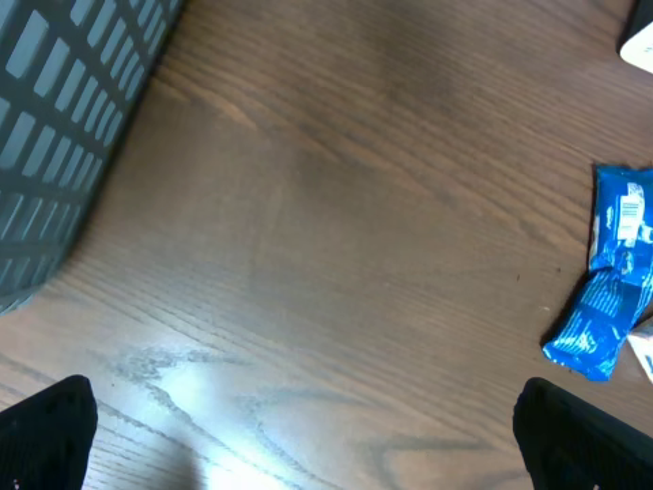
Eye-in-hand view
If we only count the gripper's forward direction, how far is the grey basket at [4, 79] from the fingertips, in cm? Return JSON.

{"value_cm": 11.7}

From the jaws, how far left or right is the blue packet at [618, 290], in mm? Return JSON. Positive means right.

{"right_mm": 268}

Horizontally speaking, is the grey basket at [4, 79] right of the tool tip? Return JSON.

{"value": false}

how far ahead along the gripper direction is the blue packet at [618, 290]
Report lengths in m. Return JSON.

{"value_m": 0.246}

